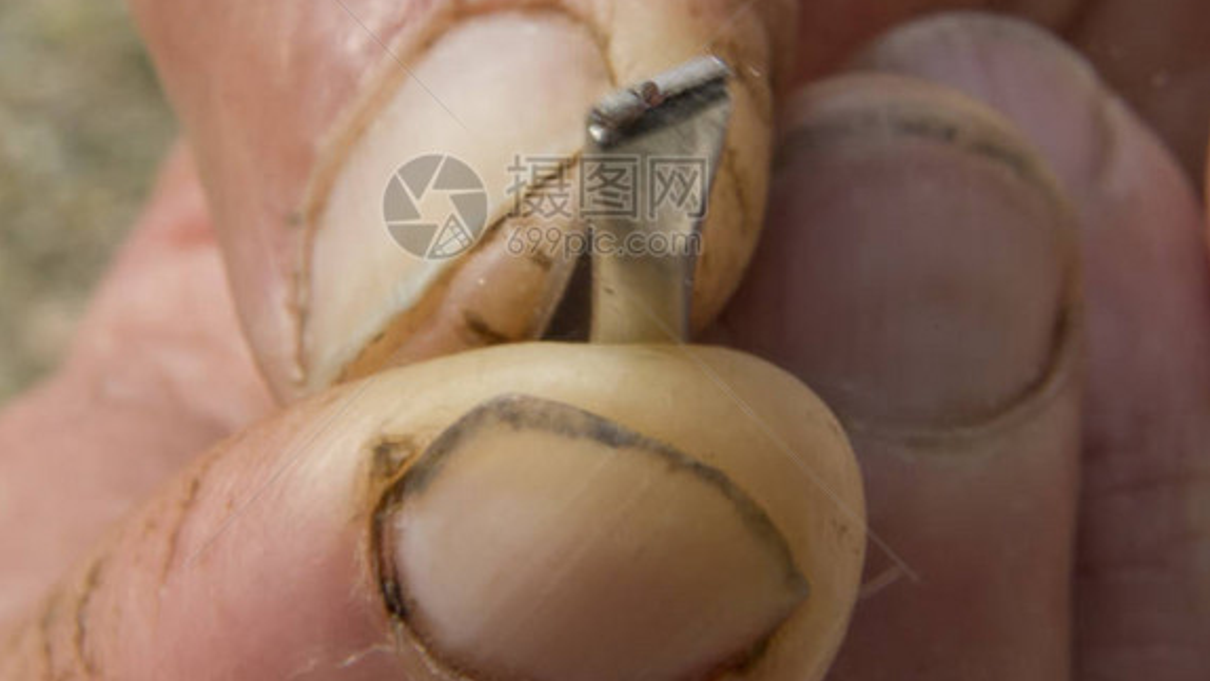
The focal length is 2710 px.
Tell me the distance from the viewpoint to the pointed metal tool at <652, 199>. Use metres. Estimated at 0.10 metres.
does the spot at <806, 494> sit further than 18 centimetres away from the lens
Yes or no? no
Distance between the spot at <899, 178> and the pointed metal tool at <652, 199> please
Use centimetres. About 3 centimetres, straight-line.
